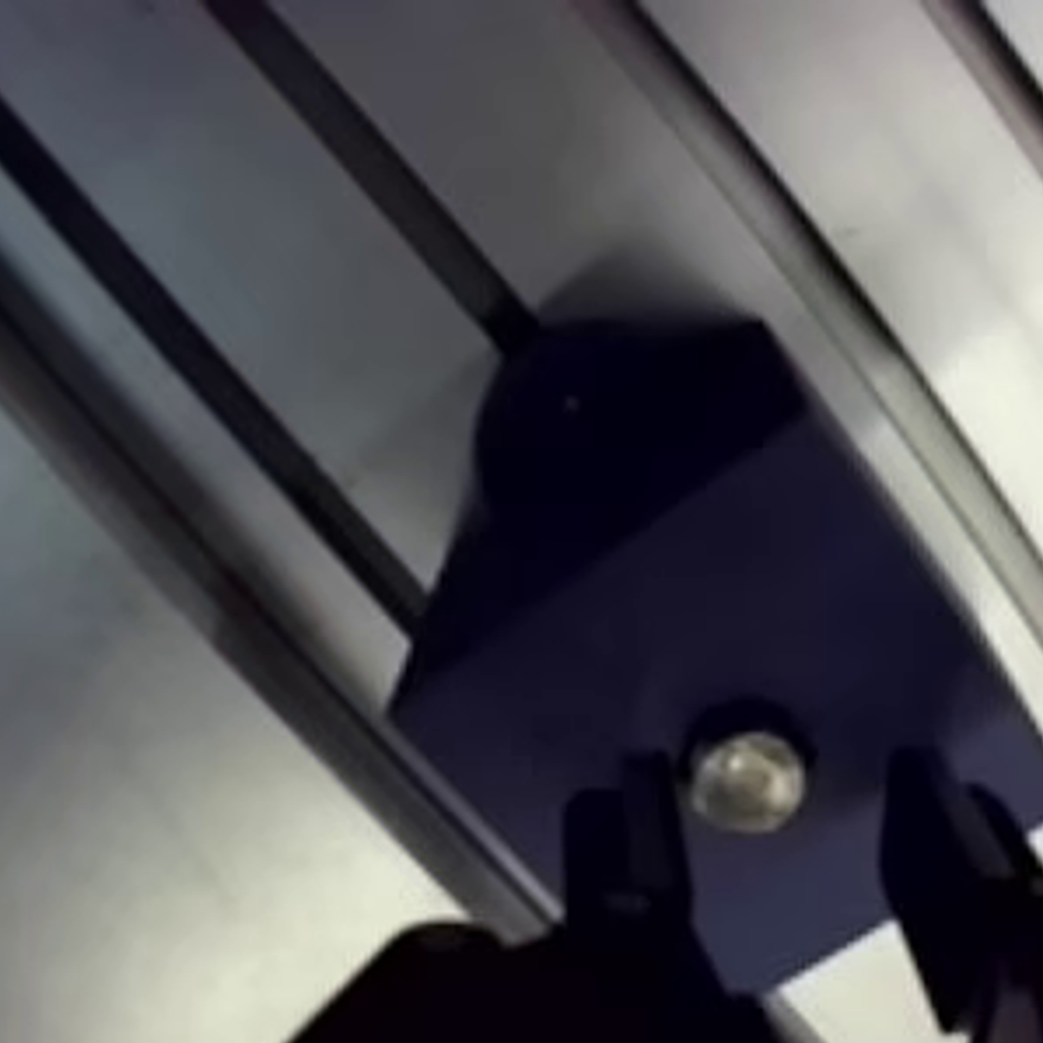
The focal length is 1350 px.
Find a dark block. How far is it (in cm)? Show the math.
Position in the image: (687, 572)
Endpoints: (472, 800), (890, 513)
Span in pixels = sqrt((890 - 472)^2 + (800 - 513)^2) = 507 px
Physical span ≈ 7.1 cm
Depth = focal length * physical span / span in pixels = 1350 * 7.1 / 507 = 18.9 cm
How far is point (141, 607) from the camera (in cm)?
25.0
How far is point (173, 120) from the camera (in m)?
0.22
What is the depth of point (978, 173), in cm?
21.9
